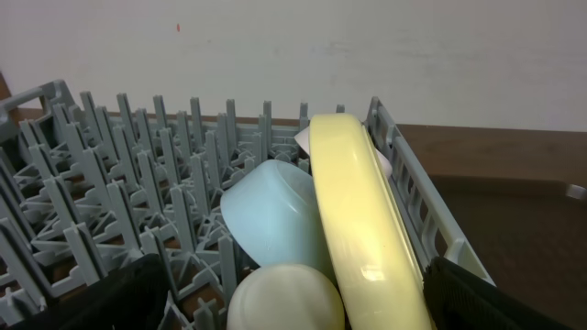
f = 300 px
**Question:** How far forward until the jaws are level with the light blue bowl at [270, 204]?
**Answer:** about 9.8 centimetres

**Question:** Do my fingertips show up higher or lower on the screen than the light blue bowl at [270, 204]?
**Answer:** lower

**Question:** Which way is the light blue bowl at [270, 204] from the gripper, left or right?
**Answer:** left

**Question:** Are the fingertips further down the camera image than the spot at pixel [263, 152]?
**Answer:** yes

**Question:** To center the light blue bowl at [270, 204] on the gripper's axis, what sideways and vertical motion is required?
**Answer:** 1.7 centimetres to the left, then 4.0 centimetres down

